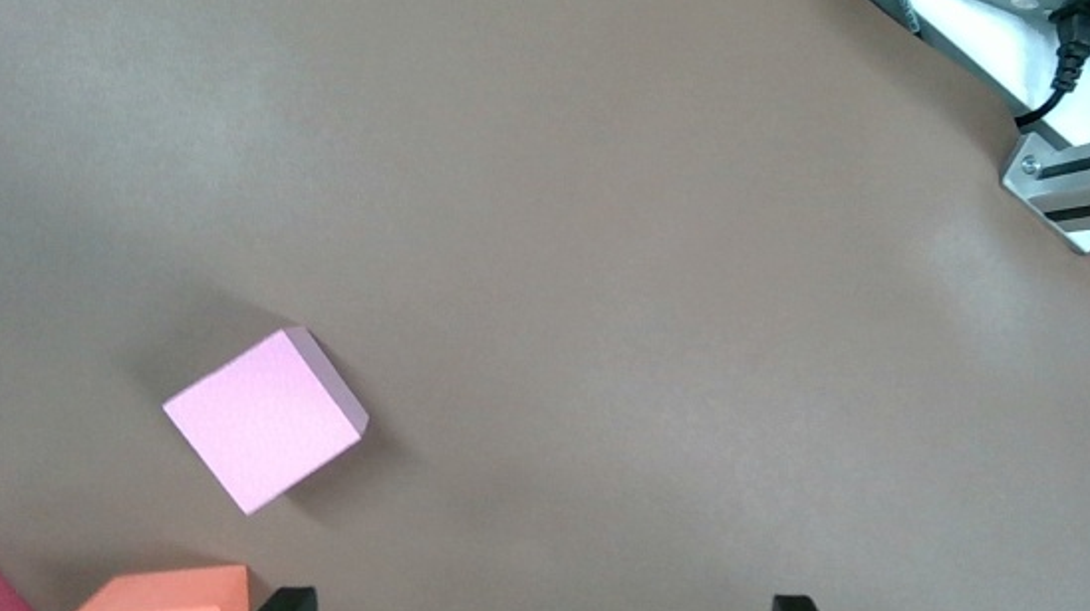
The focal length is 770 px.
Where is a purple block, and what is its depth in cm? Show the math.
Pixel: (272, 417)
Edges: (232, 362), (306, 473)
Apparent size = sqrt((306 - 232)^2 + (473 - 362)^2) = 133 px
Actual size ≈ 5.8 cm
Distance = focal length * actual size / apparent size = 770 * 5.8 / 133 = 33.6 cm
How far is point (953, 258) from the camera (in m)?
0.48
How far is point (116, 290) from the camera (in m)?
0.38
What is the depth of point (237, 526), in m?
0.40
